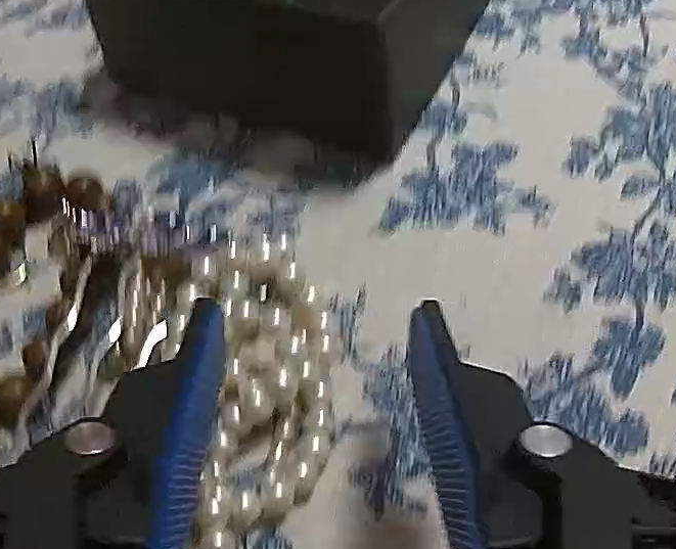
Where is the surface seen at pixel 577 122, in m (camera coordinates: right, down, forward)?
(0.085, -0.051, 0.207)

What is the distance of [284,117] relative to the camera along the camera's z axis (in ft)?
0.68

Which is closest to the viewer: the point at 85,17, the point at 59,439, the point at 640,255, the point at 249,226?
the point at 59,439

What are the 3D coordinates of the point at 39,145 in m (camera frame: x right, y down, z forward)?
(-0.118, -0.048, 0.226)

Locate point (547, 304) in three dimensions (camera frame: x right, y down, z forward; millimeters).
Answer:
(57, 9, 166)

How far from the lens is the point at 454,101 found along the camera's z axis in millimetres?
219

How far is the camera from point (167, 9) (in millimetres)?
191

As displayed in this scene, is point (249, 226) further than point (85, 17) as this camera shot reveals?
No

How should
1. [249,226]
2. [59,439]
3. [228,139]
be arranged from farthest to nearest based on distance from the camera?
[228,139] > [249,226] > [59,439]

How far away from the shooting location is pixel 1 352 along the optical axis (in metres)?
0.17

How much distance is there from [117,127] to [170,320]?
107 millimetres

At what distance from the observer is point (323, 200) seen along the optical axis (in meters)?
0.20

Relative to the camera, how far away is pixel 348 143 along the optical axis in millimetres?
203

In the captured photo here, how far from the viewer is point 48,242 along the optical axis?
193 millimetres

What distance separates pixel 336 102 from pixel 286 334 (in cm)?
8.0

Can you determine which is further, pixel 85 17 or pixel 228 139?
pixel 85 17

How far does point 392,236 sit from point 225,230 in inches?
2.02

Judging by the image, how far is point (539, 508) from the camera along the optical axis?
7.4cm

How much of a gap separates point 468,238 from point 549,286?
0.03 meters

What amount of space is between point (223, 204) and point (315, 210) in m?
0.03

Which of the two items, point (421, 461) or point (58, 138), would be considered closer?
point (421, 461)

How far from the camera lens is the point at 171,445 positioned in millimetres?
82

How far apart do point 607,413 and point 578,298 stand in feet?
0.12
